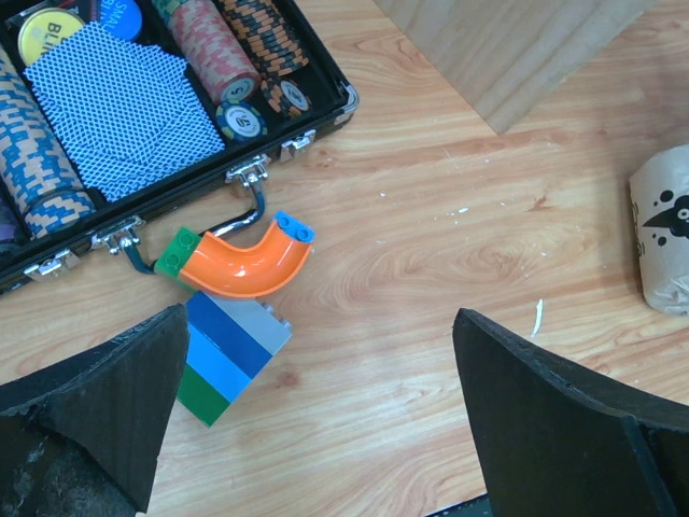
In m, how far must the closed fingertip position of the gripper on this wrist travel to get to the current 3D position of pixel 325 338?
0.193

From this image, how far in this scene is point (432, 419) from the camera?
34.3cm

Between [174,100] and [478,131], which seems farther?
[478,131]

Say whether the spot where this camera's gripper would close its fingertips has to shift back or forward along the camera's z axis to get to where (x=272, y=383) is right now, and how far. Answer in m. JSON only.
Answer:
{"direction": "forward", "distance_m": 0.172}

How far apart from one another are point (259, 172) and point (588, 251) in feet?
0.955

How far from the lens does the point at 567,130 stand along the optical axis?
0.441 metres

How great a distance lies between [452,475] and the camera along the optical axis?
33.6 centimetres

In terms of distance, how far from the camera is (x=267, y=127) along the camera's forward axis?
352 millimetres

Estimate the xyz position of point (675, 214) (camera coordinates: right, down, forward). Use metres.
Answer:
(0.259, -0.034, 0.373)

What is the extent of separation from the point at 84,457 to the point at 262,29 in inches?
13.09

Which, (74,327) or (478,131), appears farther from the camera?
(478,131)

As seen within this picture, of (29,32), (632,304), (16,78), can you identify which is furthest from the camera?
(632,304)

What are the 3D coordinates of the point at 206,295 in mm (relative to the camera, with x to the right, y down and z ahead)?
(-89, 24, 294)

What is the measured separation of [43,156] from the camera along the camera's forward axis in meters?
0.276

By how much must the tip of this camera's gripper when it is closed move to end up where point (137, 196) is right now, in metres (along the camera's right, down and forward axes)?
(-0.124, -0.058, 0.140)

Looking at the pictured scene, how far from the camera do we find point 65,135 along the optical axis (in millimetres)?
300

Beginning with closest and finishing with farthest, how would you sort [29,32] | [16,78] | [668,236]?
[16,78], [29,32], [668,236]

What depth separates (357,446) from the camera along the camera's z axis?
32.5 centimetres

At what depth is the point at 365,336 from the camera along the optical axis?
0.345m

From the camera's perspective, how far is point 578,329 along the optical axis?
15.43 inches

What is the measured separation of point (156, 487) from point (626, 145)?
0.493 meters

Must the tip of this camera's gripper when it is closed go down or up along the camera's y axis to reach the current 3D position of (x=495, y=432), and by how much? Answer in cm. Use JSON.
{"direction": "down", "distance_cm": 2.4}

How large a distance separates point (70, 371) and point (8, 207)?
250mm

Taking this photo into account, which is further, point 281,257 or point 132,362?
point 281,257

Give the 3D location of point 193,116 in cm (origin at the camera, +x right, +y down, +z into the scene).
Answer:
(-10.8, -10.1, 32.8)

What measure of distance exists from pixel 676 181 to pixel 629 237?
0.217 ft

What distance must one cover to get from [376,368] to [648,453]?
0.283 m
